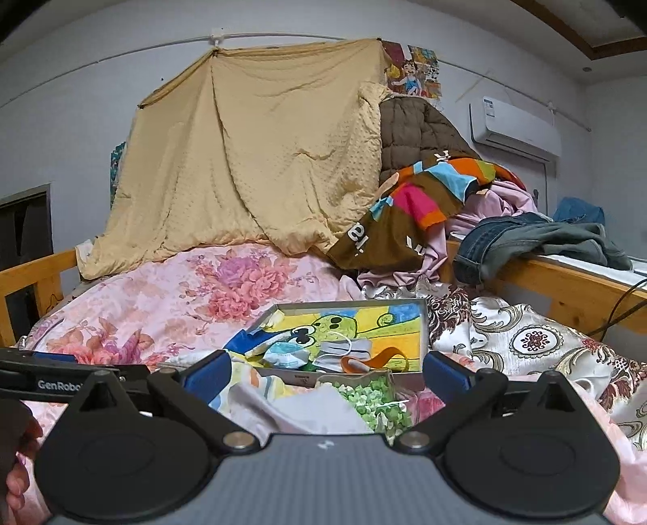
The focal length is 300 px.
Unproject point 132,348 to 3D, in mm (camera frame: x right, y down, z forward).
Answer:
(-368, 127, 470)

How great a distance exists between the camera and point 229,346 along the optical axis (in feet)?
1.786

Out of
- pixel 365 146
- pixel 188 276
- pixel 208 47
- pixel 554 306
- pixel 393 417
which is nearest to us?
pixel 393 417

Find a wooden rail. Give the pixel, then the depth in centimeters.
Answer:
[565,279], 38.6 centimeters

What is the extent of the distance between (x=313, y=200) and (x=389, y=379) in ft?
3.013

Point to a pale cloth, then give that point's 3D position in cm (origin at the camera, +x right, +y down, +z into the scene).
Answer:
(307, 408), at (-2.0, 12.9, 28.6)

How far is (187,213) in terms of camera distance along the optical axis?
1.016 m

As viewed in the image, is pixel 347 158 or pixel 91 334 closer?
pixel 91 334

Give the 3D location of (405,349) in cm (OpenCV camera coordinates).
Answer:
(13.6, 11.9, 50.4)

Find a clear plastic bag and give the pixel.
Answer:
[371,394]

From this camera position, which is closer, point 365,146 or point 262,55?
point 365,146

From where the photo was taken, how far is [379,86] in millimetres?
1026

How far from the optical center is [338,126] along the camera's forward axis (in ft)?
3.804

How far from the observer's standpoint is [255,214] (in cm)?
105.2

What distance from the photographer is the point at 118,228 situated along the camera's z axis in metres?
1.019

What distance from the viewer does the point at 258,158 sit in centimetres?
117.2

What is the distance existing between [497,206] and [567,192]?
73.71 inches

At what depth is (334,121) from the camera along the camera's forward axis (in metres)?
1.205

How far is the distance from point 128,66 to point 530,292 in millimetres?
2025

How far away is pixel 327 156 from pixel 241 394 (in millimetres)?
1096

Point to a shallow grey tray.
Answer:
[424,323]
